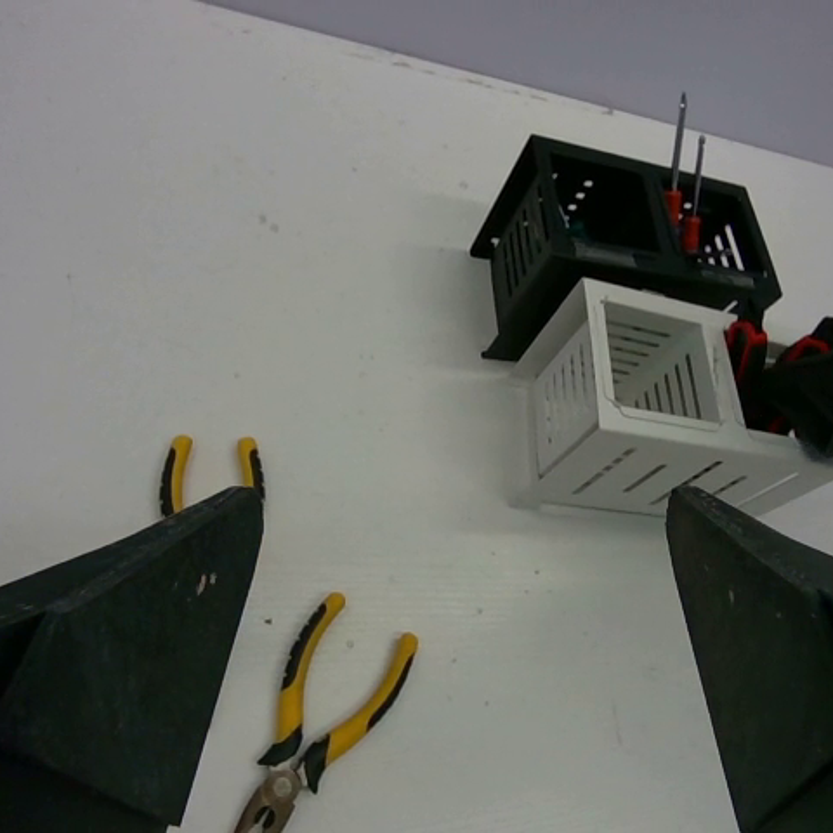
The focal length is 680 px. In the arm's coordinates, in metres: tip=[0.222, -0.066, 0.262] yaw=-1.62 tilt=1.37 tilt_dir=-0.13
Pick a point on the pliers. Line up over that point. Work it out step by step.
Pliers: at (285, 788)
Where the gripper would land: (311, 664)
Gap right in the picture ~ -0.007 m
Gap up in the picture ~ -0.062 m
Picture right, in the arm's axes = (cos(yaw), sin(yaw)) = (cos(-1.62), sin(-1.62)) = (-0.049, -0.999)
Picture up, in the arm's axes = (-sin(yaw), cos(yaw)) = (0.999, -0.049)
Move = gap right * picture right + gap up * picture up = -0.007 * (-0.049, -0.999) + (-0.062) * (0.999, -0.049) = (-0.062, 0.010) m
Goal = tip + move = (0.222, -0.066) + (-0.062, 0.010) = (0.160, -0.056) m
Length of the move = sqrt((-0.062)**2 + 0.010**2) = 0.063 m
Already lined up (within 0.02 m)? 0.063 >= 0.02, so no
